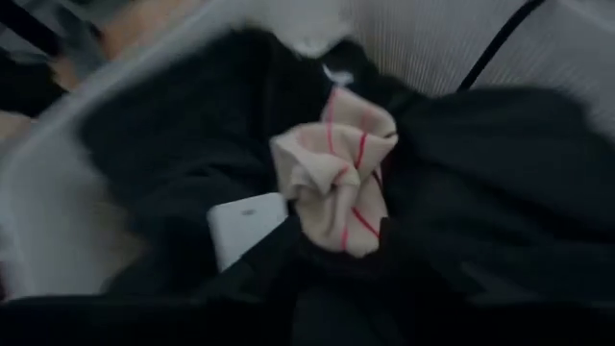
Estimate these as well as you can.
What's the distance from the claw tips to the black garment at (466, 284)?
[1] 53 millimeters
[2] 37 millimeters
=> 1
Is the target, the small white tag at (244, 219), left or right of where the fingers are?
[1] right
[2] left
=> 2
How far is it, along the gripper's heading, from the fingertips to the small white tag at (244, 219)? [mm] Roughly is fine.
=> 19 millimeters
